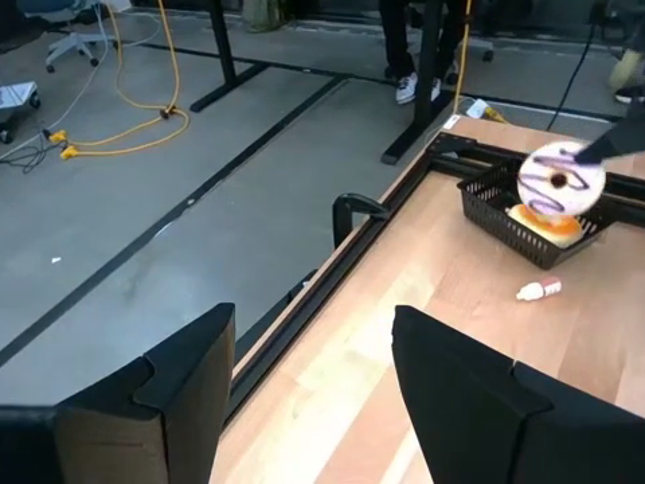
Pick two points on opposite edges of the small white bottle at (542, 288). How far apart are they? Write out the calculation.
Real size ≈ 5.4 cm
Opposite edges: (516, 297), (561, 282)
Apparent size = sqrt((561 - 516)^2 + (297 - 282)^2) = 47 px
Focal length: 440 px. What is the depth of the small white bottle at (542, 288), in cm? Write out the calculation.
Distance from the camera = focal length * real size / apparent size = 440 * 5.4 / 47 = 50.6 cm
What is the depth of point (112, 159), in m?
2.56
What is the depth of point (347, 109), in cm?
260.3
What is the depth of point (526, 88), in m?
2.48
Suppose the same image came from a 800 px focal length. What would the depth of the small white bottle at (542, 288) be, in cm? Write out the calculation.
Distance from the camera = focal length * real size / apparent size = 800 * 5.4 / 47 = 91.9 cm
